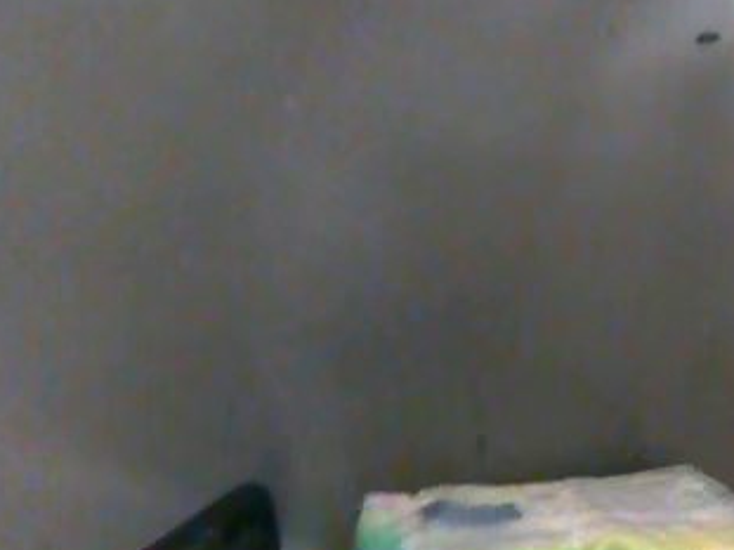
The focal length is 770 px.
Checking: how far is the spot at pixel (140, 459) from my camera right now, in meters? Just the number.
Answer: 0.099
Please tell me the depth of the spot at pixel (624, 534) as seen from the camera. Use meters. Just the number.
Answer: 0.077
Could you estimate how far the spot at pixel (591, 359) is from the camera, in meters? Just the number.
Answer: 0.105
